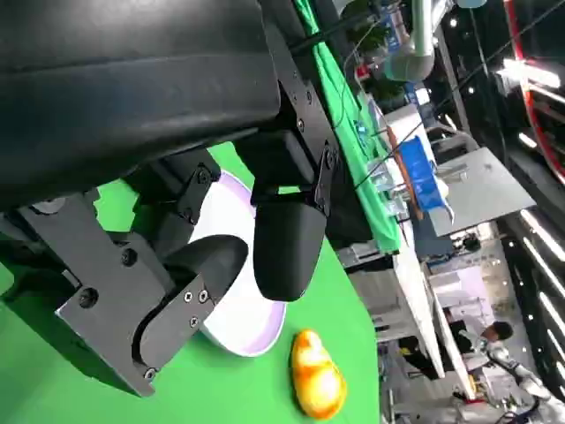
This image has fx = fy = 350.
Q1. Is there a plate in this image?
A1. Yes.

